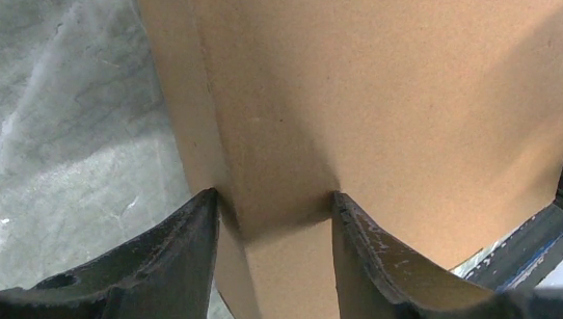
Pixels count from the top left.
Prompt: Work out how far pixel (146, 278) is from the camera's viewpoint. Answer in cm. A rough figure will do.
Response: around 8 cm

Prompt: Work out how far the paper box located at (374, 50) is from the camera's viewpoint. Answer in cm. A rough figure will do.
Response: around 13 cm

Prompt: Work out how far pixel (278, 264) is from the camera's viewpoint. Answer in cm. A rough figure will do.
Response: around 15 cm

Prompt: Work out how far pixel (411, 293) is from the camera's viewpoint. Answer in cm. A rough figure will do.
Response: around 7 cm

